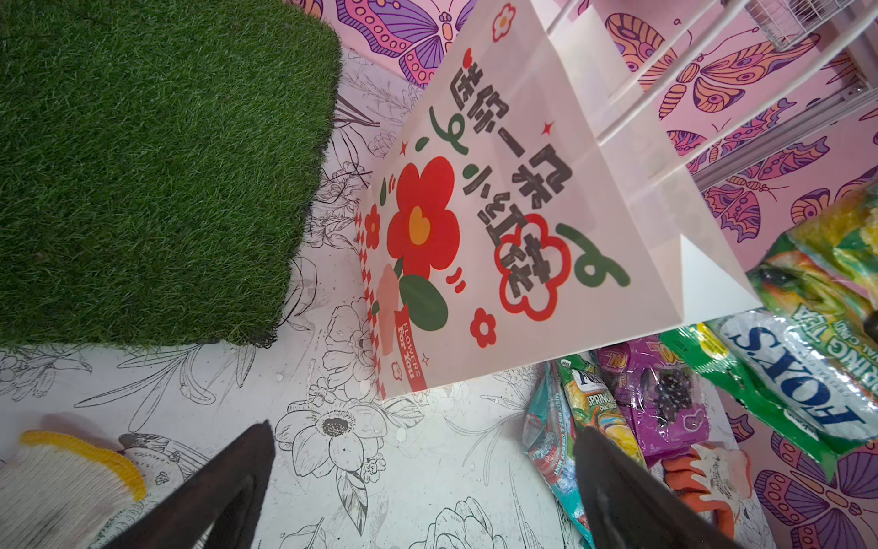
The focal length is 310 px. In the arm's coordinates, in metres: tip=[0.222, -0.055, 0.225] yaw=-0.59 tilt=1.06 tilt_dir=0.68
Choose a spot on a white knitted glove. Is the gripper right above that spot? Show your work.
White knitted glove: pixel (62, 479)
Spot straight below the gripper: (304, 449)
Error right in the image: about -0.143 m
Error up in the image: about -0.017 m
Image right, in the arm's axes = (cos(yaw), sin(yaw)) = (cos(-0.59), sin(-0.59)) = (0.831, -0.556)
Image up, in the arm's axes = (-sin(yaw), cos(yaw)) = (0.556, 0.831)
Move = error right * image right + error up * image up = -0.143 * (0.831, -0.556) + (-0.017) * (0.556, 0.831) = (-0.128, 0.065) m
Target = tip + move = (0.222, -0.055) + (-0.128, 0.065) = (0.094, 0.010) m
Length of the move = sqrt((-0.128)^2 + 0.065^2) = 0.144 m
Lined up (within 0.02 m)? 0.144 >= 0.02, so no
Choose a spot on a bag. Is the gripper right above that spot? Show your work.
Bag: pixel (499, 214)
Spot straight below the gripper: (304, 449)
Error right in the image: about 0.052 m
Error up in the image: about 0.109 m
Image right, in the arm's axes = (cos(yaw), sin(yaw)) = (cos(-0.59), sin(-0.59)) = (0.831, -0.556)
Image up, in the arm's axes = (-sin(yaw), cos(yaw)) = (0.556, 0.831)
Move = error right * image right + error up * image up = 0.052 * (0.831, -0.556) + 0.109 * (0.556, 0.831) = (0.104, 0.062) m
Target = tip + move = (0.222, -0.055) + (0.104, 0.062) = (0.326, 0.007) m
Length of the move = sqrt(0.104^2 + 0.062^2) = 0.121 m
Lined up (within 0.02 m)? 0.121 >= 0.02, so no
